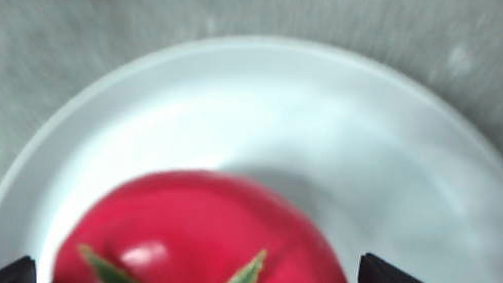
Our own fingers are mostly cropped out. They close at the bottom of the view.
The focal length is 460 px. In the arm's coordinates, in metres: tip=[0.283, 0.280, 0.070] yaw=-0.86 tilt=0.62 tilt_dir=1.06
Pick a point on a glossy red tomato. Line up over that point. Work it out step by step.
Glossy red tomato: at (200, 273)
Going straight down, the gripper lands at: (201, 269)
Gap right in the image ≈ 0.005 m
Gap up in the image ≈ 0.000 m
Image right, in the arm's axes = (cos(yaw), sin(yaw)) = (cos(-0.86), sin(-0.86)) = (0.652, -0.758)
Image up, in the arm's axes = (-sin(yaw), cos(yaw)) = (0.758, 0.652)
Move = gap right × image right + gap up × image up = 0.005 × (0.652, -0.758) + 0.000 × (0.758, 0.652) = (0.003, -0.004) m
Target = tip + move = (0.283, 0.280) + (0.003, -0.004) = (0.286, 0.276) m
Length of the move = √(0.003² + (-0.004)²) = 0.005 m
Already lined up (within 0.02 m)? 0.005 < 0.02, so yes
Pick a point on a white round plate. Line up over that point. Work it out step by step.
White round plate: at (271, 110)
Going straight down, the gripper lands at: (201, 269)
Gap right in the image ≈ 0.017 m
Gap up in the image ≈ 0.054 m
Image right, in the arm's axes = (cos(yaw), sin(yaw)) = (cos(-0.86), sin(-0.86)) = (0.652, -0.758)
Image up, in the arm's axes = (-sin(yaw), cos(yaw)) = (0.758, 0.652)
Move = gap right × image right + gap up × image up = 0.017 × (0.652, -0.758) + 0.054 × (0.758, 0.652) = (0.052, 0.022) m
Target = tip + move = (0.283, 0.280) + (0.052, 0.022) = (0.335, 0.302) m
Length of the move = √(0.052² + 0.022²) = 0.056 m
Already lined up (within 0.02 m)? 0.056 ≥ 0.02, so no
